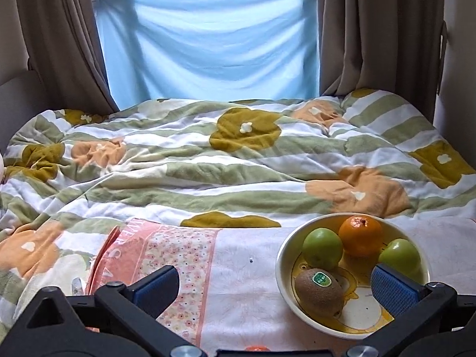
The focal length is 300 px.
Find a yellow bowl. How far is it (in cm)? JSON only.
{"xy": [285, 282], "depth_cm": 35.1}
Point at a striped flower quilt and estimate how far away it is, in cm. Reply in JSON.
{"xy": [239, 170], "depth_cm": 88.9}
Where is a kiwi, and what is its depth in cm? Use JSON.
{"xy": [318, 291], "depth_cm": 31.9}
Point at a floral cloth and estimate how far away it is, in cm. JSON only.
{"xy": [239, 282], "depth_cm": 38.5}
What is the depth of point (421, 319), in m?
0.07
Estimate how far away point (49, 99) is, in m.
1.23
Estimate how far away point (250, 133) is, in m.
1.02
